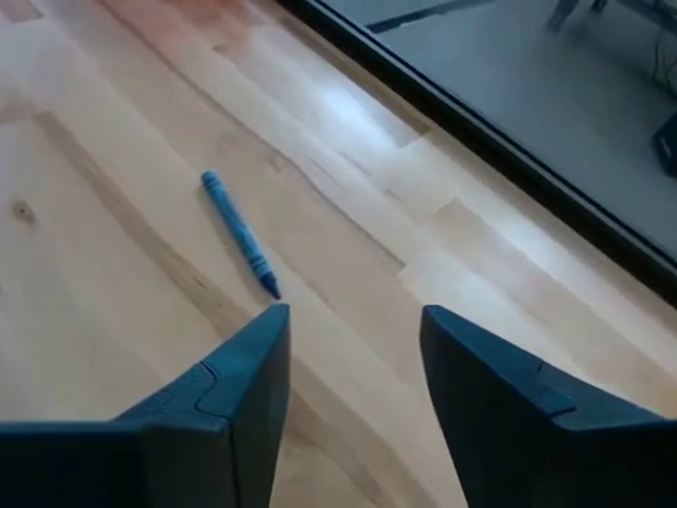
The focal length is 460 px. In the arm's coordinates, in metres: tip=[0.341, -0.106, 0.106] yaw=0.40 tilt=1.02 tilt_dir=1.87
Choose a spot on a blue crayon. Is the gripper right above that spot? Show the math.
Blue crayon: at (239, 230)
Spot straight below the gripper: (306, 455)
Offset right in the picture ~ -0.042 m
Offset up in the picture ~ 0.116 m
Picture right, in the arm's axes = (cos(yaw), sin(yaw)) = (cos(0.40), sin(0.40)) = (0.921, 0.389)
Picture up, in the arm's axes = (-sin(yaw), cos(yaw)) = (-0.389, 0.921)
Move = offset right * picture right + offset up * picture up = -0.042 * (0.921, 0.389) + 0.116 * (-0.389, 0.921) = (-0.084, 0.090) m
Target = tip + move = (0.341, -0.106) + (-0.084, 0.090) = (0.257, -0.016) m
Length of the move = sqrt((-0.084)**2 + 0.090**2) = 0.123 m
Lined up (within 0.02 m)? 0.123 >= 0.02, so no
